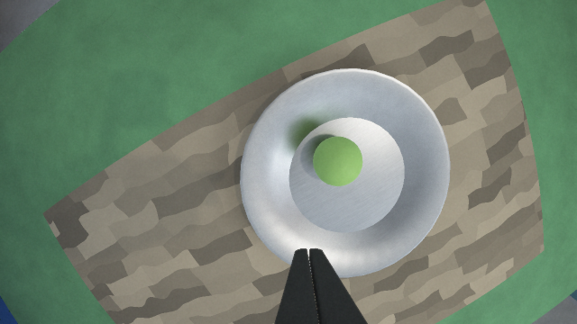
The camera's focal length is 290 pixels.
Give the depth of the ball seen at [337, 161] relative to the camera. [metres] A rough figure will do. Leave out the unit. 0.21
Need to know if the plate seen at [359, 209] is further from the camera than the surface at [384, 78]. True or false? True.
Range to the surface at [218, 226] (metres)? A rough figure will do. Leave out the unit. 0.27
I want to know how far the surface at [77, 253] is from the camera. [metres] A rough figure will do. Leave out the unit. 0.28
